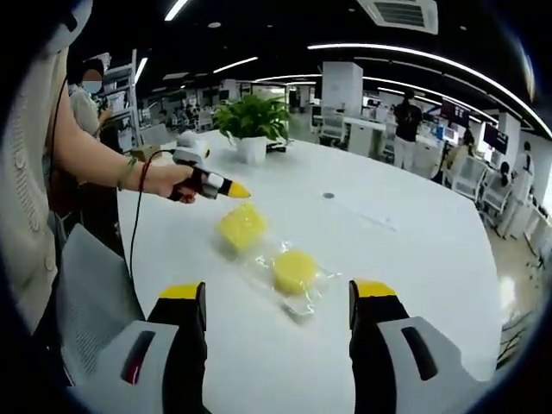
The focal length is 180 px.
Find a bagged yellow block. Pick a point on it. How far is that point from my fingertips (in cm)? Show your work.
Where the fingertips would meet: pixel (292, 278), depth ≈ 12.8 cm
Bagged yellow block: pixel (242, 226), depth ≈ 39.5 cm
Forward = object depth - fingertip depth = 39.5 - 12.8 = 26.7 cm
Right of the fingertips ≈ -8.7 cm
Down from the fingertips ≈ -0.7 cm
Straight-line distance = √(forward² + right² + down²) = √(26.7² + (-8.7)² + (-0.7)²) = 28.1 cm
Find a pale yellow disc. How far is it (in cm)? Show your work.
Position in the image: (294, 267)
Edges: (273, 272), (316, 272)
Size in pixels = 316 - 273 = 43 px
Physical size ≈ 7.3 cm
Distance from the camera = focal length · physical size / size in pixels = 180 · 7.3 / 43 = 30.6 cm
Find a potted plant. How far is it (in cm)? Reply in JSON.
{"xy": [252, 120], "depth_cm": 71.8}
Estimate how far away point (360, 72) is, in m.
4.160
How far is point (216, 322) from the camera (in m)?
0.244
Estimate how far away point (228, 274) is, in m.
0.332
